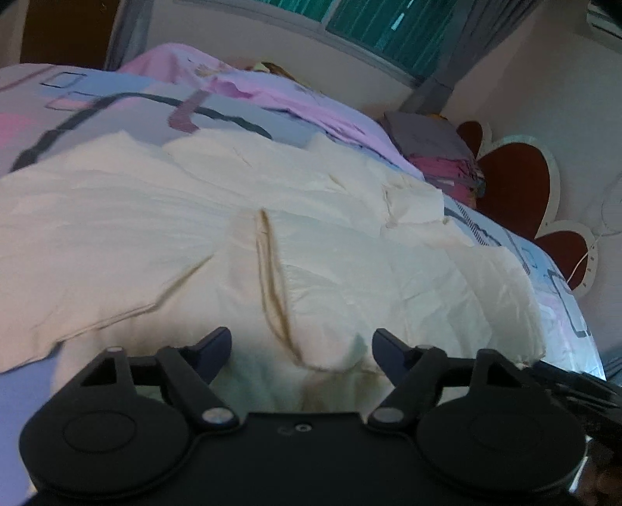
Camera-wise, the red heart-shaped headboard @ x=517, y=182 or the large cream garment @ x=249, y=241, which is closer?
The large cream garment.
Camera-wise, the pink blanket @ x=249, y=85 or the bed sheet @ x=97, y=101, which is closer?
The bed sheet.
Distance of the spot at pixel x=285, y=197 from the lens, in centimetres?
Around 26 centimetres.
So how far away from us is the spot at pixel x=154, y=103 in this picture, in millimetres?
Around 314 millimetres.
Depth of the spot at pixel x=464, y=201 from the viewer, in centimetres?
Around 130 centimetres.
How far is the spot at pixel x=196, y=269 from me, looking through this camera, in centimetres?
Around 17 centimetres.
